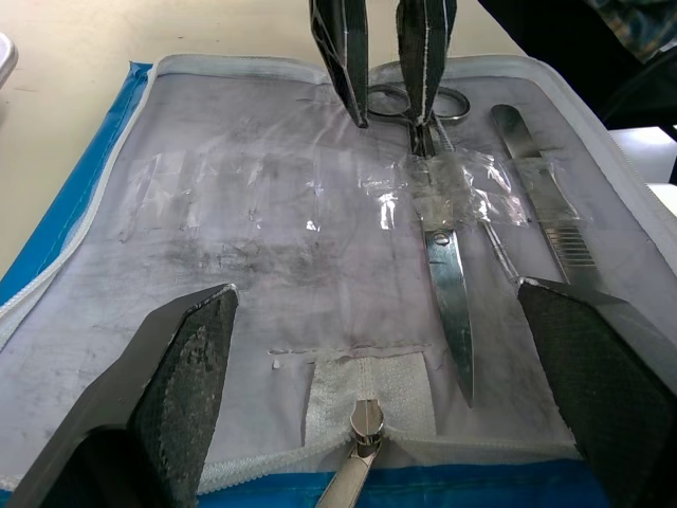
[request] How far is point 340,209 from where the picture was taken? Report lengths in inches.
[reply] 4.9 in
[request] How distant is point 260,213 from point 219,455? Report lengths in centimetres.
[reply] 6.7 cm
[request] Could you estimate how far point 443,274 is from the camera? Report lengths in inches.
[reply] 4.3 in
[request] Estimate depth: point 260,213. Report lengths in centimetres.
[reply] 12.4 cm
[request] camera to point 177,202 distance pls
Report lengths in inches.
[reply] 5.0 in
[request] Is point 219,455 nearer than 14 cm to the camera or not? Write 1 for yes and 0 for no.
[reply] 1
